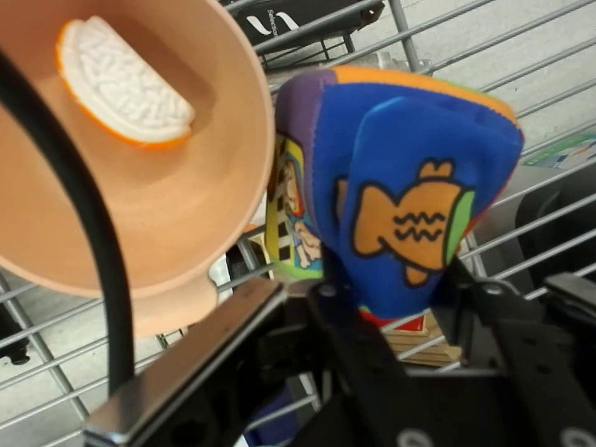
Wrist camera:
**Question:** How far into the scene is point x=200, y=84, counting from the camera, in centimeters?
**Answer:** Roughly 20.5 cm

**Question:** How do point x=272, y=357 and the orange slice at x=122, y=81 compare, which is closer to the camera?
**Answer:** Point x=272, y=357

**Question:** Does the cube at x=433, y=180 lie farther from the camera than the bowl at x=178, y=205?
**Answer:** No

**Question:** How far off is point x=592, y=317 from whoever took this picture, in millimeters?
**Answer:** Roughly 110 mm

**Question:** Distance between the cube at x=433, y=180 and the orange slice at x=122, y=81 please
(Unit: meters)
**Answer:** Roughly 0.124 m

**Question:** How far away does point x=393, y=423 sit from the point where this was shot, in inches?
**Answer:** Roughly 2.7 in

